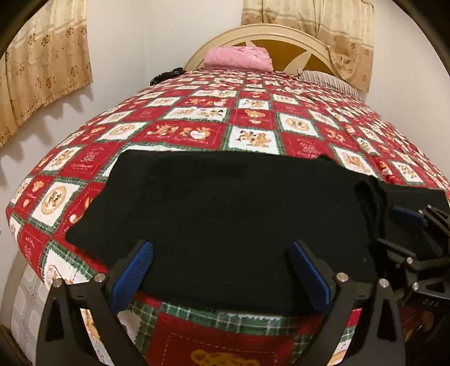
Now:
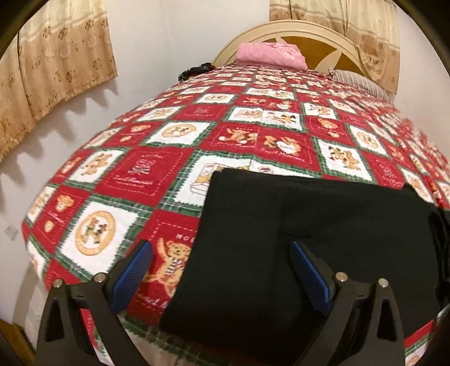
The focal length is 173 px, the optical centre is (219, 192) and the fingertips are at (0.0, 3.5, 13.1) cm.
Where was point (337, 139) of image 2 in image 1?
[256, 125]
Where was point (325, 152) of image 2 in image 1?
[233, 135]
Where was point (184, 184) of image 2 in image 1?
[111, 165]
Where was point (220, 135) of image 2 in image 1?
[149, 131]
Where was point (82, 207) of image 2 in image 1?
[49, 186]
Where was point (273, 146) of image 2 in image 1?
[186, 135]
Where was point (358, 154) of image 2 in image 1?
[274, 135]
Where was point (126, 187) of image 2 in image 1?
[77, 170]
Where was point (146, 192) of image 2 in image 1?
[88, 172]
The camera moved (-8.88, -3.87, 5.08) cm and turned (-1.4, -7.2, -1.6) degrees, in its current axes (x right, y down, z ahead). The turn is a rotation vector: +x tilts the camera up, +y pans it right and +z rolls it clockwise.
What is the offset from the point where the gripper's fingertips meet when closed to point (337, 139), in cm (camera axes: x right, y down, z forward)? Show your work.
Same point in image 1: (256, 125)
Lens distortion: too large to triangulate
Depth ≈ 22.6 cm
Right of the camera ≈ 19.3 cm
Down from the camera ≈ -8.6 cm
From the fingertips = (right, down, depth) - fingertips = (19.3, -8.6, 22.6) - (0.0, 3.5, 13.1) = (19.3, -12.1, 9.5) cm
Between the fingers? no
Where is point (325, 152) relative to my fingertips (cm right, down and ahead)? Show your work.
Same point in image 1: (233, 135)
Lens distortion: too large to triangulate
Depth ≈ 20.2 cm
Right of the camera ≈ 14.6 cm
Down from the camera ≈ -5.5 cm
From the fingertips = (right, down, depth) - fingertips = (14.6, -5.5, 20.2) - (0.0, 3.5, 13.1) = (14.6, -9.0, 7.1) cm
Between the fingers? no
